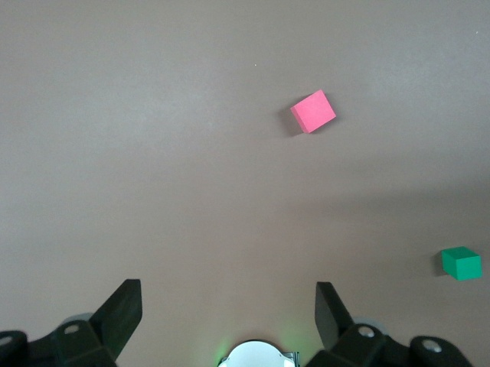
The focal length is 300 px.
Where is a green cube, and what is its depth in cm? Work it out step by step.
Location: (462, 263)
Edges: (460, 247), (463, 280)
Size in pixels = sqrt((463 - 460)**2 + (280 - 247)**2) = 33 px
Real size ~ 7.2 cm
Distance from the camera = focal length * real size / size in pixels = 300 * 7.2 / 33 = 65.5 cm
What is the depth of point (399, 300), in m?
0.691
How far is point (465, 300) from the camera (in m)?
0.684
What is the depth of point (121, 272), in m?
0.708
